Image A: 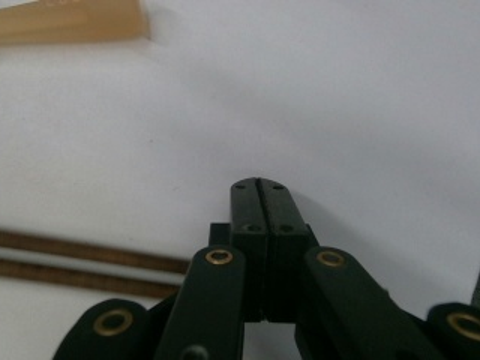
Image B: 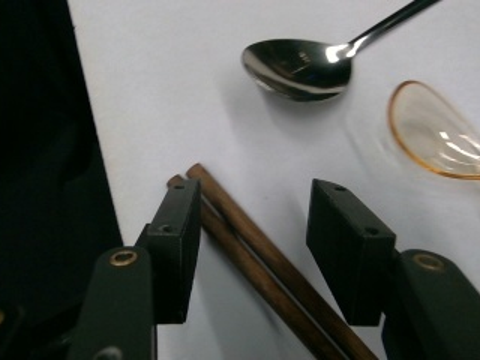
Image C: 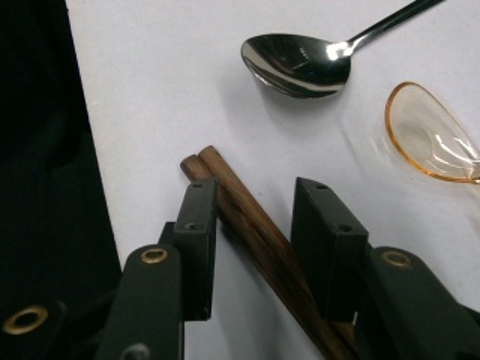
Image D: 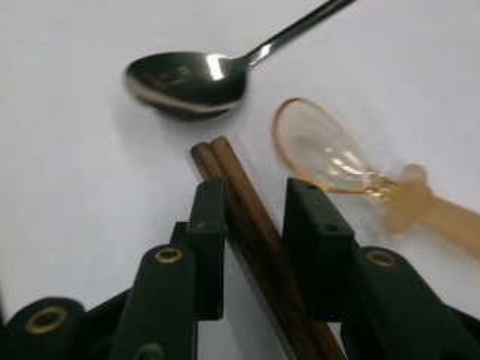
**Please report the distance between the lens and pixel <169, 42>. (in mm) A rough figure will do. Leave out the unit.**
136

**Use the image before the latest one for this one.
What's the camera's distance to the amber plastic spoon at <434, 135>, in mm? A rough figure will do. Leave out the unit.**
126

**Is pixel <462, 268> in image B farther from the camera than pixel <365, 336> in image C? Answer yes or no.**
yes

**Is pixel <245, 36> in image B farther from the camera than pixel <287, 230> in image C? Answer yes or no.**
yes

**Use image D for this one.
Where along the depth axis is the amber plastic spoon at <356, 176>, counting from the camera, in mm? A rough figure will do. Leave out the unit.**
123

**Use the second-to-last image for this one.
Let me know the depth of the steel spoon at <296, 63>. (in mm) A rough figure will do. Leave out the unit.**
122

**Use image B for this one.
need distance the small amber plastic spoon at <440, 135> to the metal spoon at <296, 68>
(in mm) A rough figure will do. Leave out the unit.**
60

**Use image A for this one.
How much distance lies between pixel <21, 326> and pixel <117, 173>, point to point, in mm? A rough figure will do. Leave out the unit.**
57

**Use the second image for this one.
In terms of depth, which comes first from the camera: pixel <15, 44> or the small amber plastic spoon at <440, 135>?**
small amber plastic spoon at <440, 135>

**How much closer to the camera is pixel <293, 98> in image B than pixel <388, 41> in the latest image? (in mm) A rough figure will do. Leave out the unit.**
34

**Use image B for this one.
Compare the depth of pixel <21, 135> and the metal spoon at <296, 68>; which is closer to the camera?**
metal spoon at <296, 68>

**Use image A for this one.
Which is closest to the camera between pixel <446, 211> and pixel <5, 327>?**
pixel <5, 327>

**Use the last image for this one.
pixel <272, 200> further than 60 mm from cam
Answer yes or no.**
yes

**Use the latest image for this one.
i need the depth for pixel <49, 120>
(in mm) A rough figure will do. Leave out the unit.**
117

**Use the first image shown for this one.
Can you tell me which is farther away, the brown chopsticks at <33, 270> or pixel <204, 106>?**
pixel <204, 106>

